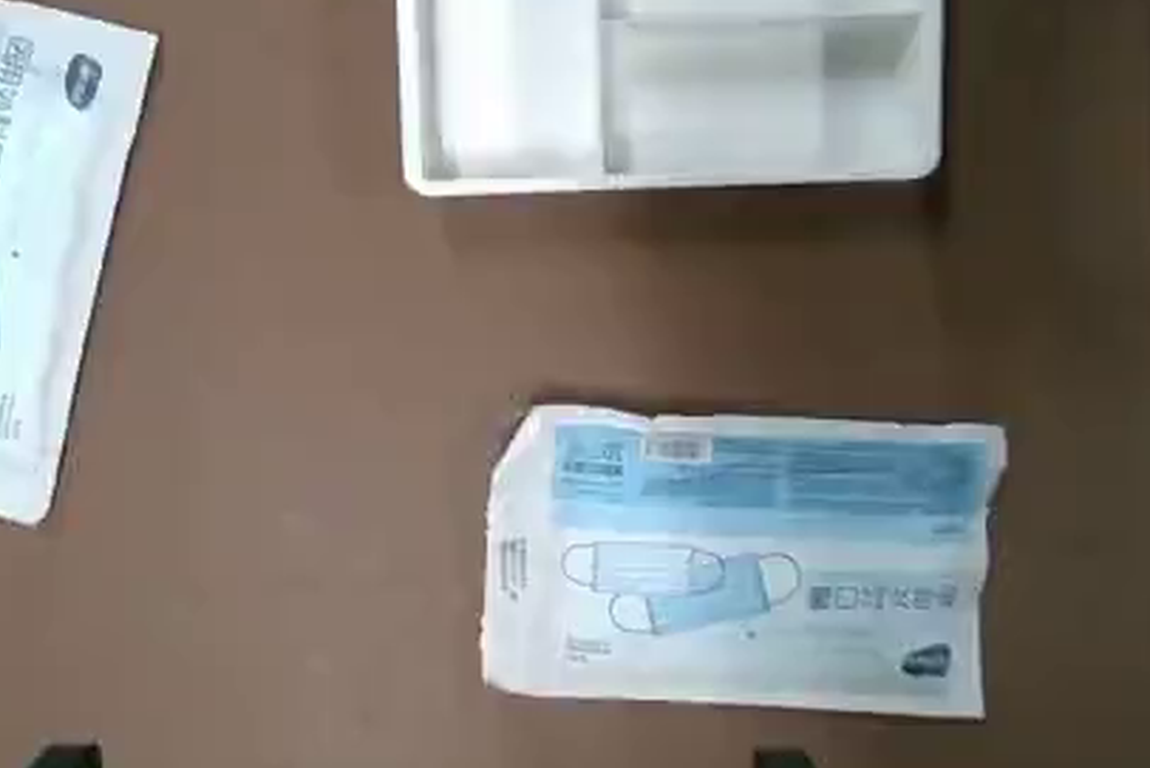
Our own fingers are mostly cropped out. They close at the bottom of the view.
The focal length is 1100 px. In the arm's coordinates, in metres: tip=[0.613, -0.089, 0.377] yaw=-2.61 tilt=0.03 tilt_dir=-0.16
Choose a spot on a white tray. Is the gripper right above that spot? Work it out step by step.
White tray: pixel (678, 12)
Going straight down, the gripper lands at: (509, 432)
Error right in the image ≈ 0.079 m
Error up in the image ≈ 0.195 m
Image right, in the arm's axes = (cos(yaw), sin(yaw)) = (cos(-2.61), sin(-2.61)) = (-0.862, -0.507)
Image up, in the arm's axes = (-sin(yaw), cos(yaw)) = (0.507, -0.862)
Move = error right × image right + error up × image up = 0.079 × (-0.862, -0.507) + 0.195 × (0.507, -0.862) = (0.031, -0.208) m
Goal = tip + move = (0.613, -0.089) + (0.031, -0.208) = (0.644, -0.297) m
Distance to move = √(0.031² + (-0.208)²) = 0.210 m
Lined up (within 0.02 m)? 0.210 ≥ 0.02, so no
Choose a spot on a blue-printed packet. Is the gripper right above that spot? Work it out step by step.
Blue-printed packet: pixel (735, 562)
Going straight down, the gripper lands at: (509, 432)
Error right in the image ≈ 0.107 m
Error up in the image ≈ -0.061 m
Image right, in the arm's axes = (cos(yaw), sin(yaw)) = (cos(-2.61), sin(-2.61)) = (-0.862, -0.507)
Image up, in the arm's axes = (-sin(yaw), cos(yaw)) = (0.507, -0.862)
Move = error right × image right + error up × image up = 0.107 × (-0.862, -0.507) + (-0.061) × (0.507, -0.862) = (-0.123, -0.002) m
Goal = tip + move = (0.613, -0.089) + (-0.123, -0.002) = (0.490, -0.091) m
Distance to move = √((-0.123)² + (-0.002)²) = 0.123 m
Lined up (within 0.02 m)? 0.123 ≥ 0.02, so no
